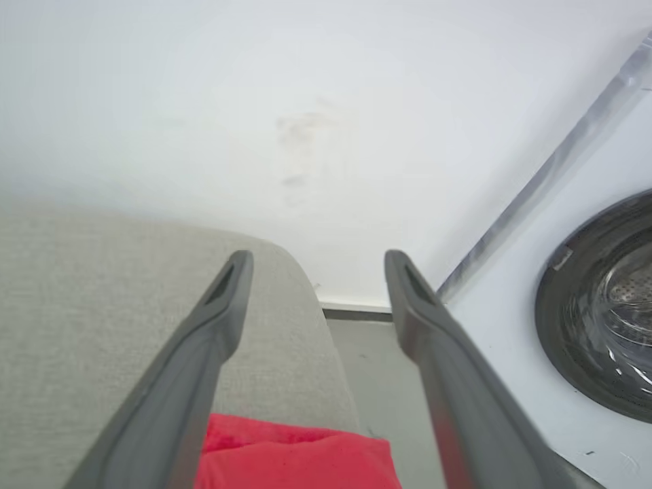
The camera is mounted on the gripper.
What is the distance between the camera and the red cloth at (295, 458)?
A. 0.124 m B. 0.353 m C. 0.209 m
C.
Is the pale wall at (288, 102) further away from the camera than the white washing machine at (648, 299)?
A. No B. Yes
A.
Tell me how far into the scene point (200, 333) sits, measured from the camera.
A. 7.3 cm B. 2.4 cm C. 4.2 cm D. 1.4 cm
A.
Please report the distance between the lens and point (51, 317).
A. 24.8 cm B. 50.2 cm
A.
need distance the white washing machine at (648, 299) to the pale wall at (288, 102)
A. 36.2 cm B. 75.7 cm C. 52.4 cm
B.
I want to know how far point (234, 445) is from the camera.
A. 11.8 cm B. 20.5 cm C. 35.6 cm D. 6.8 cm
B.
